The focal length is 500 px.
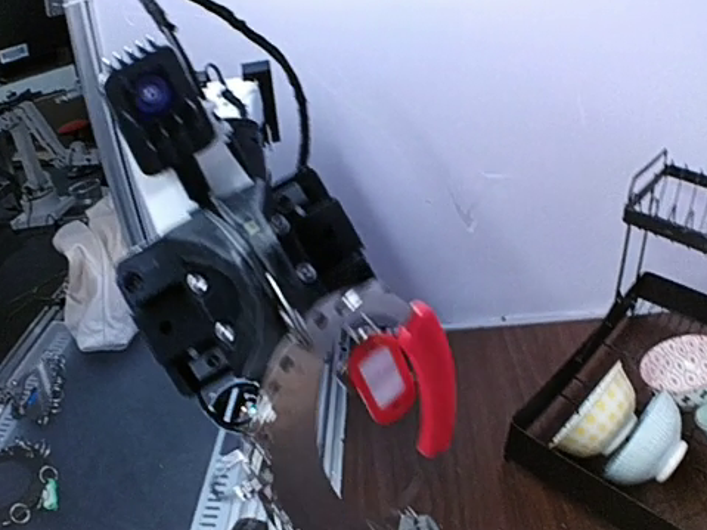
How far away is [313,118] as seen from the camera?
2.147 feet

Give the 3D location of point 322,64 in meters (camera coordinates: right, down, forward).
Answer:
(-0.038, -0.260, 0.615)

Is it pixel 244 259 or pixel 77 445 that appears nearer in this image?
pixel 244 259

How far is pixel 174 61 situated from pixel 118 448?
0.549 meters

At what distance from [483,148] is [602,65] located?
0.690 feet

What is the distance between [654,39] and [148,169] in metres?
0.686

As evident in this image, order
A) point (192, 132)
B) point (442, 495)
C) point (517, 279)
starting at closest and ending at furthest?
point (192, 132) < point (442, 495) < point (517, 279)

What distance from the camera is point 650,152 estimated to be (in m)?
0.648

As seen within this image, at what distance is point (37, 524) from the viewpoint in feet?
1.496

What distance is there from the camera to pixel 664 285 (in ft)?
2.192

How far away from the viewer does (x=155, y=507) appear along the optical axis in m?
0.490

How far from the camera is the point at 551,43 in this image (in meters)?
0.585

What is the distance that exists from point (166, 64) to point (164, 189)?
56 mm

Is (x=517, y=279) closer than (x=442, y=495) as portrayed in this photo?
No

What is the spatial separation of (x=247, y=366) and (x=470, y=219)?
0.593 meters

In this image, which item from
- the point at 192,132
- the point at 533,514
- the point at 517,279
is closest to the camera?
the point at 192,132

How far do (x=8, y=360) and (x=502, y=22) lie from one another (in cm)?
94.3

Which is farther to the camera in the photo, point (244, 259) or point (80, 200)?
point (80, 200)

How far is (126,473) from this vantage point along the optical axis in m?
0.531

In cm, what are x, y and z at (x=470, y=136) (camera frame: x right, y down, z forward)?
(16.1, -17.5, 66.1)

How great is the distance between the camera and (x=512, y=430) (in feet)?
1.567

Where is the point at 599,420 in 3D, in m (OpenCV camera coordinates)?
(0.243, 0.150, 0.437)

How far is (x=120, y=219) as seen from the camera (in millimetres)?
705
